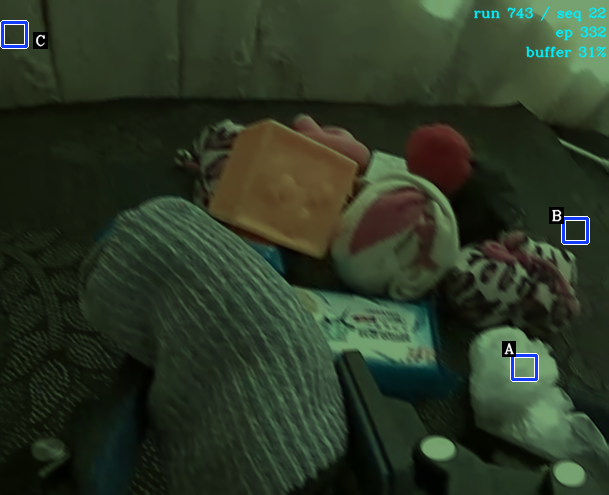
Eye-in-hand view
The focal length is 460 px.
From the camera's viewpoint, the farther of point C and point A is point C.
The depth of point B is 35 centimeters.
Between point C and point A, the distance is 46 centimeters.
